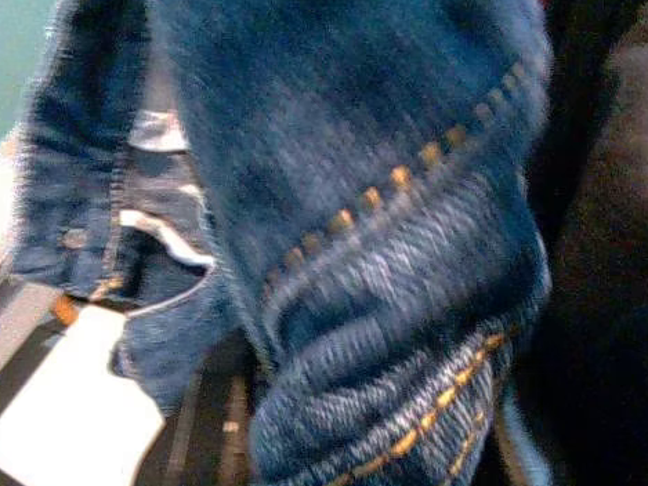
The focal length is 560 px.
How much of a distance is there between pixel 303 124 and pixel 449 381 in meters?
0.032

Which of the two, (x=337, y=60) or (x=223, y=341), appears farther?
(x=223, y=341)

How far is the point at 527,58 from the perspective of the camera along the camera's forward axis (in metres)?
0.062

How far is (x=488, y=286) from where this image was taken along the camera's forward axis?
62 millimetres

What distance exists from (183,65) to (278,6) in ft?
0.060

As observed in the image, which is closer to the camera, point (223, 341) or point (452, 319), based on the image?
point (452, 319)

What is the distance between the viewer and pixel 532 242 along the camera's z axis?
64 millimetres

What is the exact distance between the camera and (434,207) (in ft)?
0.201

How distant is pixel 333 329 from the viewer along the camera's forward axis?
60 mm

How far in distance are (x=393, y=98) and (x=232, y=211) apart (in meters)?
0.022

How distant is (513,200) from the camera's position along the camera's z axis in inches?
2.45

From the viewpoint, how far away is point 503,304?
0.209ft

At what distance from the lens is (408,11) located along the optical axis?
62mm

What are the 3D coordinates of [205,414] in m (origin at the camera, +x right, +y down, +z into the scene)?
(-0.015, 0.022, 0.069)

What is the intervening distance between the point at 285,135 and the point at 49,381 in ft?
3.309

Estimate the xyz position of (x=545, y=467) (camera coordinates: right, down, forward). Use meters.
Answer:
(0.024, 0.024, 0.060)

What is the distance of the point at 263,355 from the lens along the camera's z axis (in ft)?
0.238

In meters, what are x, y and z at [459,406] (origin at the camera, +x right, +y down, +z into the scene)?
(0.015, 0.018, 0.061)

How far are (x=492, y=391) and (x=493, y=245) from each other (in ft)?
0.055

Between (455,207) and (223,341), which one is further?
(223,341)
